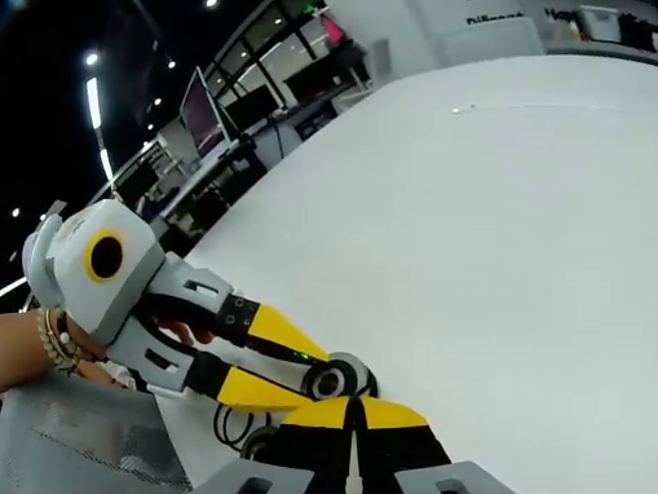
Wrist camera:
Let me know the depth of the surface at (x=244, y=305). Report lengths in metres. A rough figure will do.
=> Roughly 0.15 m
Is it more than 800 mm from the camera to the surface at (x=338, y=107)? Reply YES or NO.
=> YES
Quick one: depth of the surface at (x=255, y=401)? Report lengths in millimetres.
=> Roughly 116 mm
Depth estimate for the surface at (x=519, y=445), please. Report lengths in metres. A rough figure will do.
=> Roughly 0.07 m
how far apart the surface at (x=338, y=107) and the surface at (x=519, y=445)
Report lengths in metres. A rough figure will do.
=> Roughly 2.28 m
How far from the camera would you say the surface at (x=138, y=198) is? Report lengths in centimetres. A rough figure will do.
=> Roughly 293 cm
